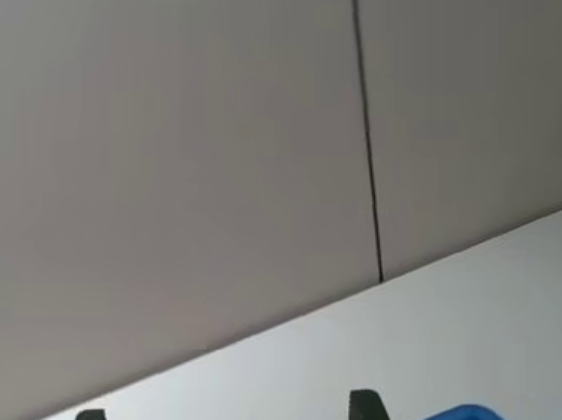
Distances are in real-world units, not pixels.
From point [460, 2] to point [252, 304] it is 34.3 centimetres.
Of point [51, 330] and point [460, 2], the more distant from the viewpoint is point [460, 2].
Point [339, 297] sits 61.2 centimetres from the camera.
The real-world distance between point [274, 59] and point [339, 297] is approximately 24.9 centimetres.
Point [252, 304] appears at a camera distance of 56.4 centimetres.
